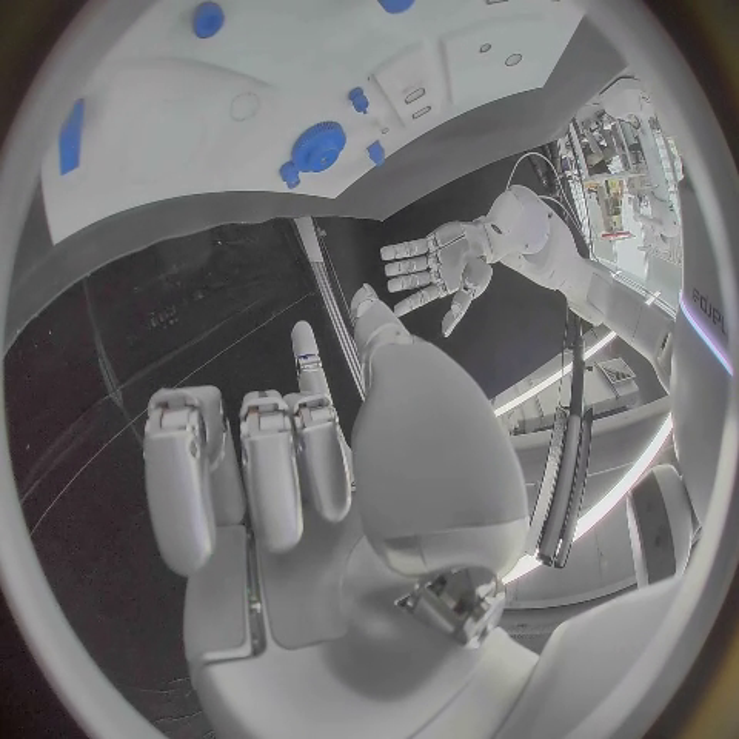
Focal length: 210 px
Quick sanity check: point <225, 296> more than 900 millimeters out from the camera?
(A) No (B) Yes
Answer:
(A) No
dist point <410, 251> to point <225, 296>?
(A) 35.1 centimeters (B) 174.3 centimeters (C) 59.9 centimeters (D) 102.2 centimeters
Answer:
(C) 59.9 centimeters
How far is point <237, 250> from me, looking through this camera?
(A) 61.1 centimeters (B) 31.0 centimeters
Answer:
(A) 61.1 centimeters
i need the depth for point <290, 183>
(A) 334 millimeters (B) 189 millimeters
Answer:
(B) 189 millimeters
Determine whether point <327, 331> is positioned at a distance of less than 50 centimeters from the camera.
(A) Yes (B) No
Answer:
(B) No
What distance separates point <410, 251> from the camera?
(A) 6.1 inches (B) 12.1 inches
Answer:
(B) 12.1 inches
